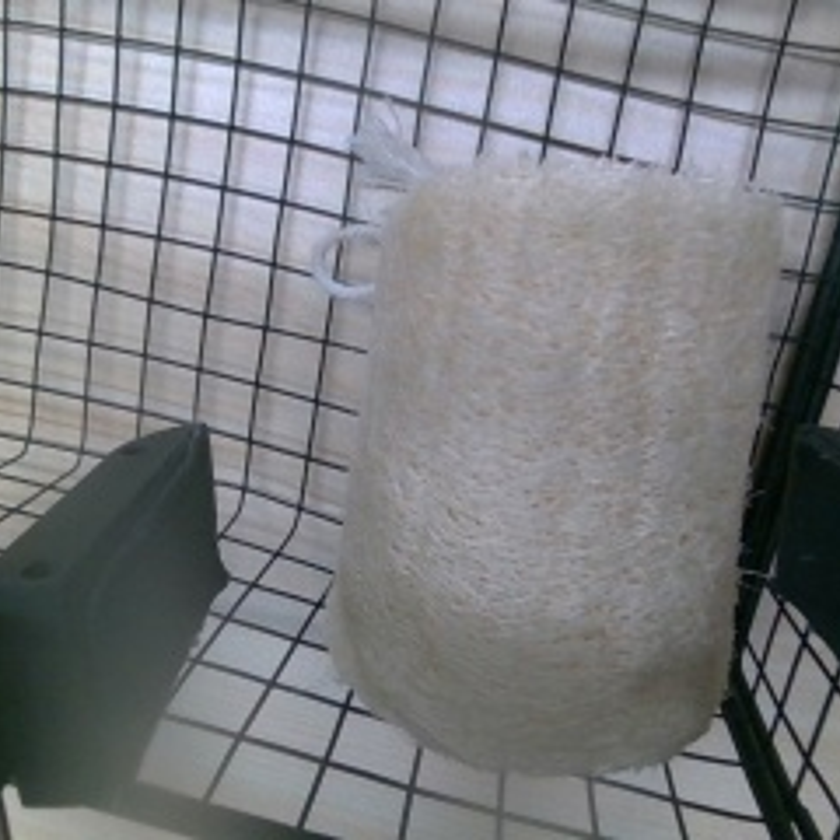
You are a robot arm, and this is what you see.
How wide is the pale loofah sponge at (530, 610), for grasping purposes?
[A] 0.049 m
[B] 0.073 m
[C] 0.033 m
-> [A]
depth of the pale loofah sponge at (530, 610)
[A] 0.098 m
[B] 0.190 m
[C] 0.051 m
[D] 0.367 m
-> [A]
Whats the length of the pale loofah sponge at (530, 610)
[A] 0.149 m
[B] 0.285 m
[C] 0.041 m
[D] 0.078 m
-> [D]
